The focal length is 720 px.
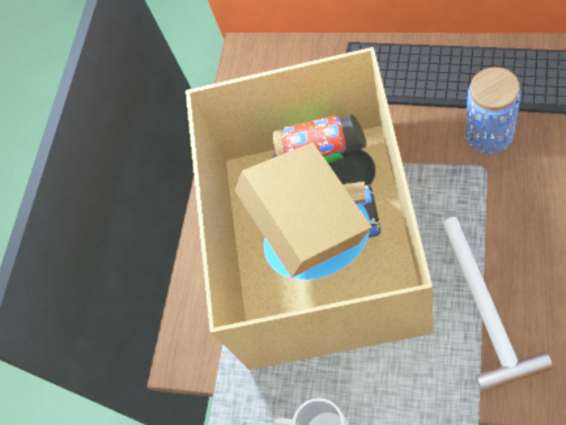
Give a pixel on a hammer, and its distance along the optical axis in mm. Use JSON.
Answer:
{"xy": [492, 321], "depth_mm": 1085}

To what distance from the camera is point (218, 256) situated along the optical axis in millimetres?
1092

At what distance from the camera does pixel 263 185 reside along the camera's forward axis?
99.5cm

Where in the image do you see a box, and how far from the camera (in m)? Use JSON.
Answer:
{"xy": [301, 208], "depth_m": 0.992}

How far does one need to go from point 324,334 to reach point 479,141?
0.437m

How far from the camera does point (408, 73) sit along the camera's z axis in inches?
52.02

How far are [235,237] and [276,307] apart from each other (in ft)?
0.501

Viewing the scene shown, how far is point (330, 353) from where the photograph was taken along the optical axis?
3.727 ft

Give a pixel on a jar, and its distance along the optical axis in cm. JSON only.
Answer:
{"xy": [492, 110], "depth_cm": 112.1}

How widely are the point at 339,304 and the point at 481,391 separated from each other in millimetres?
291

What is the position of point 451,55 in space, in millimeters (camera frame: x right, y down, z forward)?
(312, -290, 1324)

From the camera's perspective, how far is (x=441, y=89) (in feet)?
4.247

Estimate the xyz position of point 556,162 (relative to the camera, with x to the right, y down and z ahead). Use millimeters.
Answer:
(465, -84, 1206)

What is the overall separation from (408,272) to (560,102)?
405 mm

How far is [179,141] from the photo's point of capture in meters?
1.658

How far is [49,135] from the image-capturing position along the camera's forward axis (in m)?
1.157

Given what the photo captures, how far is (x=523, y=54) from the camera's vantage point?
50.85 inches
